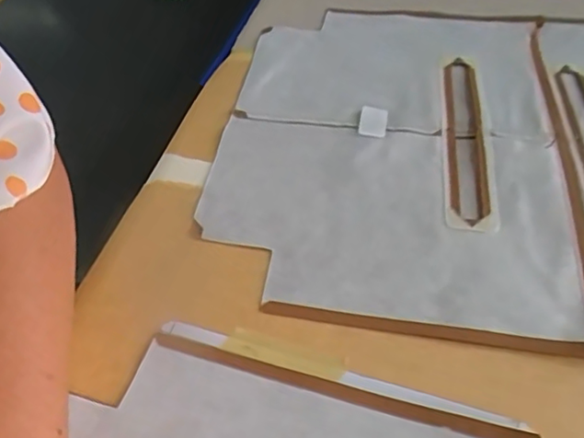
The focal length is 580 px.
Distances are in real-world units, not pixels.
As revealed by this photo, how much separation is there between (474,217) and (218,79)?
23.2 cm

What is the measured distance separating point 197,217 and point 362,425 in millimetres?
165

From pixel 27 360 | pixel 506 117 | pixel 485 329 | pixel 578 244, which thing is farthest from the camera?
pixel 506 117

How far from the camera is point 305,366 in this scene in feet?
1.009

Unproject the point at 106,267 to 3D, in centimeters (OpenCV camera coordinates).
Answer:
(-11.3, 2.9, 34.4)

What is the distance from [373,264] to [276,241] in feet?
0.197

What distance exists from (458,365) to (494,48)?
0.312m

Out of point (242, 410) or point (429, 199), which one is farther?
point (429, 199)

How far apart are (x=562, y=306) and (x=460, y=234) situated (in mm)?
68

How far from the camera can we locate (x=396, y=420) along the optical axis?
0.948ft

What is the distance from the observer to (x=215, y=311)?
1.077 feet

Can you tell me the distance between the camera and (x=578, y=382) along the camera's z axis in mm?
308

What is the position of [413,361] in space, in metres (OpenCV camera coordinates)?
(0.062, 0.074, 0.313)

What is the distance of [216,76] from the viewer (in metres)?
0.483

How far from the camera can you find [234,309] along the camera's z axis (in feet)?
1.081

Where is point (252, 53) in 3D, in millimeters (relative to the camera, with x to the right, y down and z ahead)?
(-36, -145, 510)

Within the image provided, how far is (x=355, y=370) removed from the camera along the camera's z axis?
0.308 meters

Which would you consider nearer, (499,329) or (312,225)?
(499,329)

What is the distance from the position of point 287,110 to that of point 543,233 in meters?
0.202

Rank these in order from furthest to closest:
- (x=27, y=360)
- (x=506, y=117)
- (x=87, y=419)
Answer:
(x=506, y=117), (x=87, y=419), (x=27, y=360)

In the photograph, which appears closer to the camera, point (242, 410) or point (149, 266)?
point (242, 410)

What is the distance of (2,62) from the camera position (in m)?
0.274

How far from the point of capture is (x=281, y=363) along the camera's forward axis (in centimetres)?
30.8
